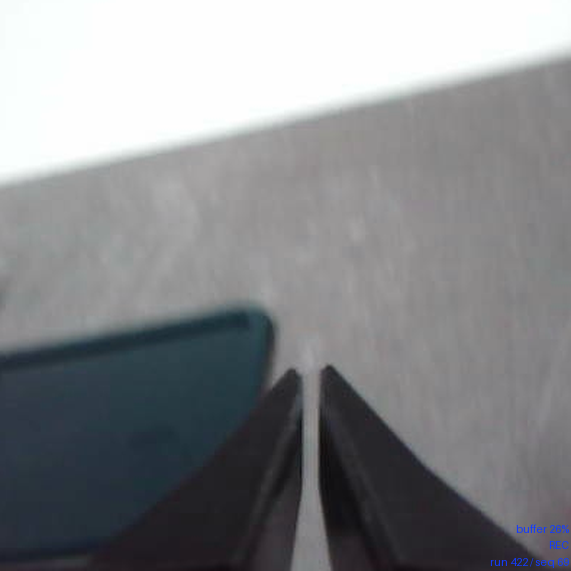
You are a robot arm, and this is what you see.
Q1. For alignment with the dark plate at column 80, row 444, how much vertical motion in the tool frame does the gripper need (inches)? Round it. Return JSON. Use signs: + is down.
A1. {"down_in": 7}

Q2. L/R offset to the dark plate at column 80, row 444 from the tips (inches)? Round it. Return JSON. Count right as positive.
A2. {"right_in": -5}

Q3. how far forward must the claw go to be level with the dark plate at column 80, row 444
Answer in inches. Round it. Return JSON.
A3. {"estimate_in": 7}

